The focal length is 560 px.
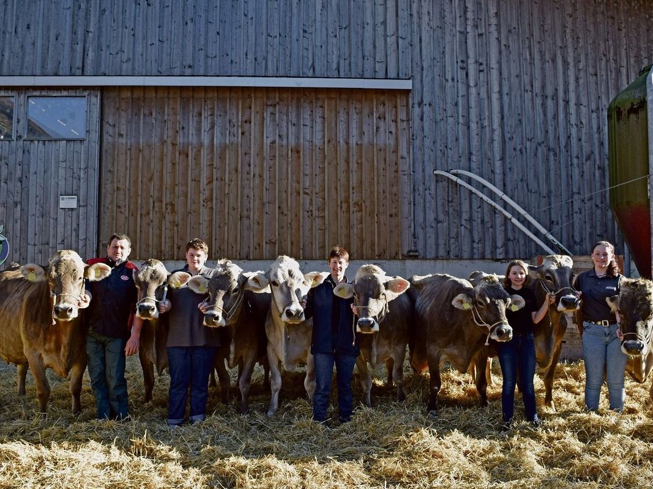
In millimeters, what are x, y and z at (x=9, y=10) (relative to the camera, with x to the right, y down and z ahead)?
(-6415, -4737, 11341)

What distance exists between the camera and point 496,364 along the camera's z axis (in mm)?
8270

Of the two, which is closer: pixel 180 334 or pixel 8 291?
pixel 180 334

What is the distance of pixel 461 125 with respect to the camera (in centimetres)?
1160

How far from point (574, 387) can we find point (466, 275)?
457 cm

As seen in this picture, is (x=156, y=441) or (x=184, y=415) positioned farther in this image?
(x=184, y=415)

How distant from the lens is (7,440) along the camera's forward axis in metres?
4.69

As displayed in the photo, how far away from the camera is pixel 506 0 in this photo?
11959mm

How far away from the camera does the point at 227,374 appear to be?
20.9 ft

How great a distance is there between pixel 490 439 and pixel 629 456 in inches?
43.0

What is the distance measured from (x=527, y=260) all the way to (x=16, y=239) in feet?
33.5

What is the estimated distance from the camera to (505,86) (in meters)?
11.7

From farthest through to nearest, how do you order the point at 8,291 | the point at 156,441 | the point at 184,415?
the point at 8,291
the point at 184,415
the point at 156,441

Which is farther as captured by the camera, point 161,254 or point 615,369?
point 161,254

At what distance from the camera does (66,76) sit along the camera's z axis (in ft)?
36.7

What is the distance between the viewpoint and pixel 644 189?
29.4 feet

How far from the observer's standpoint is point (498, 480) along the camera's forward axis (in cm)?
418

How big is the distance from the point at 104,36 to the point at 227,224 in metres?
4.54

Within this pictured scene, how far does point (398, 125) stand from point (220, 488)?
29.0ft

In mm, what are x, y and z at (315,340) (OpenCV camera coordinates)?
(-107, 934, 5469)

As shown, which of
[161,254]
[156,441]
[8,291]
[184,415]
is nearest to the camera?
[156,441]

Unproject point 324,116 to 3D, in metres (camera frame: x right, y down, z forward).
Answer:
(-0.04, -2.61, 11.41)

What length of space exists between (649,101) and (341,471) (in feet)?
25.6
